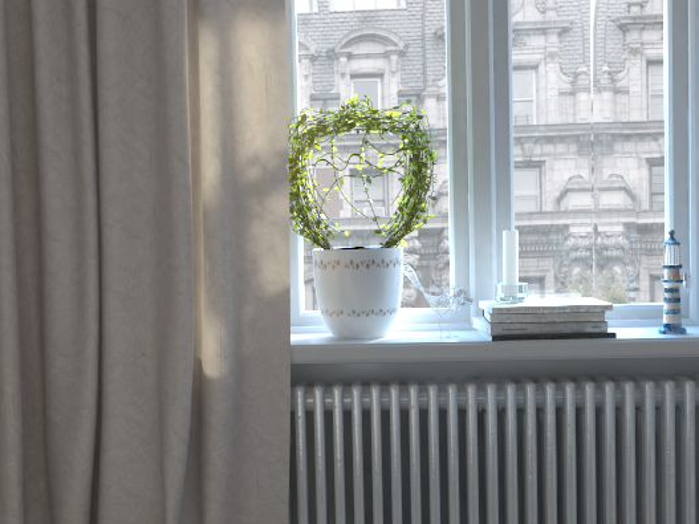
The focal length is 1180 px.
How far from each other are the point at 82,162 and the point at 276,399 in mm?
680

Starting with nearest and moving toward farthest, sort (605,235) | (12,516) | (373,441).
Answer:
(12,516) < (373,441) < (605,235)

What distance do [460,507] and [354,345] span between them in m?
0.51

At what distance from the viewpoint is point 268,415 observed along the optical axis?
2.63 m

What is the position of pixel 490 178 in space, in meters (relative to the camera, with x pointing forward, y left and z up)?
(2.87, -0.34, 0.20)

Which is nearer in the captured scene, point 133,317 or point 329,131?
point 133,317

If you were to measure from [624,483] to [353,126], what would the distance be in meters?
1.03

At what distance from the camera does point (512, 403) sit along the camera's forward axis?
2.67m

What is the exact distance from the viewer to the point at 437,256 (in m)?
2.93

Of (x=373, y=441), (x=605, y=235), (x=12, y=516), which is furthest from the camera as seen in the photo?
(x=605, y=235)

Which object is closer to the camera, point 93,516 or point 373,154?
point 93,516

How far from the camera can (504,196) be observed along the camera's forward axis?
2.90 metres

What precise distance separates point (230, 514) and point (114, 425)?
0.33 metres

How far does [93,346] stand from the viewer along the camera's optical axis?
254cm

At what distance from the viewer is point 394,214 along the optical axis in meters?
2.79

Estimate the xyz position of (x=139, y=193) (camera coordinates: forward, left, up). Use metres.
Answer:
(2.58, 0.46, 0.15)

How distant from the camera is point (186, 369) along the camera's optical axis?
8.27 ft

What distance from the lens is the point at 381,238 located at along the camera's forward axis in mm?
2932

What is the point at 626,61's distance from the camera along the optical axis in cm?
290

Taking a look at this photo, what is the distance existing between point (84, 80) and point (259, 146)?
0.41 m

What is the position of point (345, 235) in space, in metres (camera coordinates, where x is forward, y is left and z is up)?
(2.93, 0.01, 0.07)

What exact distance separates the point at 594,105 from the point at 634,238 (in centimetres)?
34
